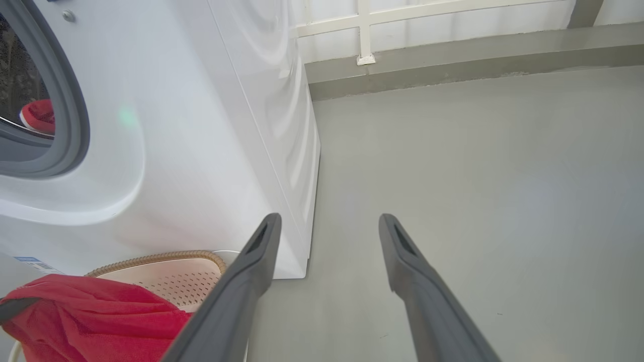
- Camera distance of the spot at pixel (x=304, y=181)? Round it. Use a full sentence.
- Judging by eye, the spot at pixel (x=304, y=181) is 50cm from the camera.
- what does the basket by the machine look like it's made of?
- plastic, by the look of it
- what depth is the spot at pixel (x=557, y=50) at
Round it. Use a full sentence.
- The distance between the lens and the spot at pixel (x=557, y=50) is 81cm.
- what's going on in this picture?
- a gripper is pointed at a grey floor beside a white front-loading washer or dryer, with a basket and some red cloth at the lower left and a pale railing at the back.
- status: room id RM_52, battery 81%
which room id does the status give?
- RM_52
- Need to know the nearer one: the grey gasket at (x=75, y=125) or the white railing at (x=362, y=30). Use a full sentence.
- Comparing the grey gasket at (x=75, y=125) with the white railing at (x=362, y=30), the nearer to the camera is the grey gasket.
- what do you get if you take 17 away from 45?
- 45 minus 17 is 28.
- Identify whichever of the spot at pixel (x=268, y=36) and the spot at pixel (x=189, y=289) lies farther from the camera. Use a full sentence.
- Between the spot at pixel (x=268, y=36) and the spot at pixel (x=189, y=289), the more distant from the lens is the spot at pixel (x=189, y=289).
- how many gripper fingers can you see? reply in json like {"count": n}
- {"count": 2}
